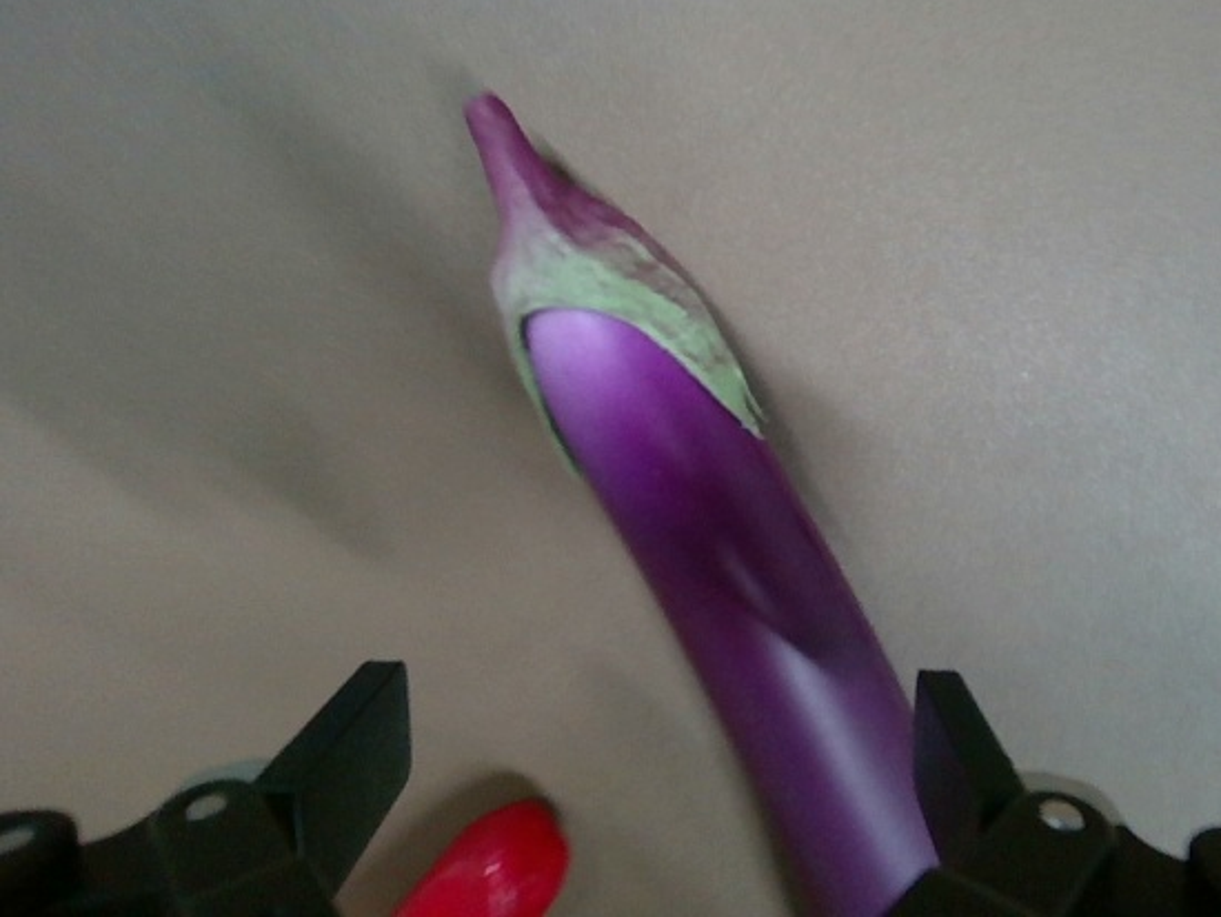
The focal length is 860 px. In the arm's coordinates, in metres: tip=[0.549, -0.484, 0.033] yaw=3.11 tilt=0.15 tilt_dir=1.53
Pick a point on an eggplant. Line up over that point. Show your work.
Eggplant: at (735, 560)
Where the gripper would land: (671, 636)
Error right in the image ≈ 0.014 m
Error up in the image ≈ 0.024 m
Image right, in the arm's axes = (cos(yaw), sin(yaw)) = (cos(3.11), sin(3.11)) = (-1.000, 0.032)
Image up, in the arm's axes = (-sin(yaw), cos(yaw)) = (-0.032, -1.000)
Move = error right · image right + error up · image up = 0.014 · (-1.000, 0.032) + 0.024 · (-0.032, -1.000) = (-0.015, -0.024) m
Target = tip + move = (0.549, -0.484) + (-0.015, -0.024) = (0.534, -0.508) m
Length of the move = √((-0.015)² + (-0.024)²) = 0.028 m
Already lined up (within 0.02 m)? 0.028 ≥ 0.02, so no
